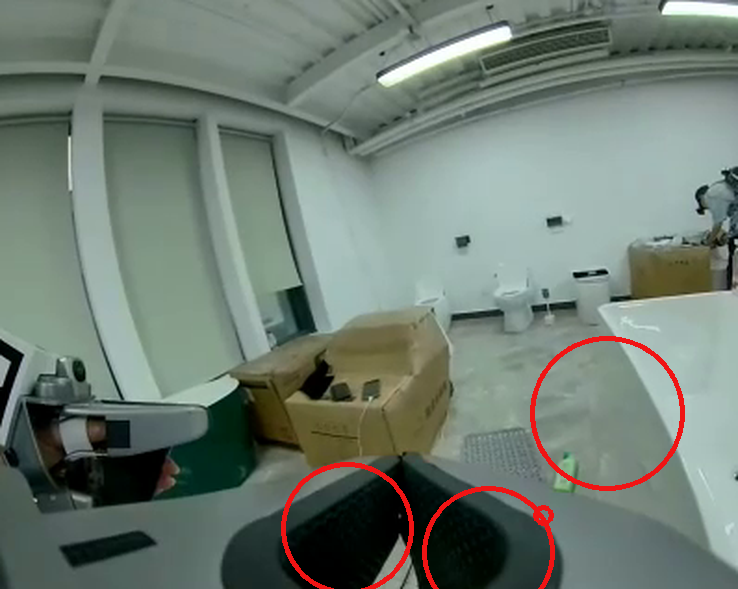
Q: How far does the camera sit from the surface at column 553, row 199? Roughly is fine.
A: 2.6 meters
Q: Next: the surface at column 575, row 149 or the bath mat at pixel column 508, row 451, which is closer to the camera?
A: The bath mat at pixel column 508, row 451
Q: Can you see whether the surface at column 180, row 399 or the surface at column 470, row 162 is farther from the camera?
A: The surface at column 470, row 162
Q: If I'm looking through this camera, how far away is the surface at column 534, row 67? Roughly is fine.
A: 2.0 meters
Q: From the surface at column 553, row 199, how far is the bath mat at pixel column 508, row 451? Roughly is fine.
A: 2.8 meters
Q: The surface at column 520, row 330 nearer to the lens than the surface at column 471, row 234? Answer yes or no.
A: Yes
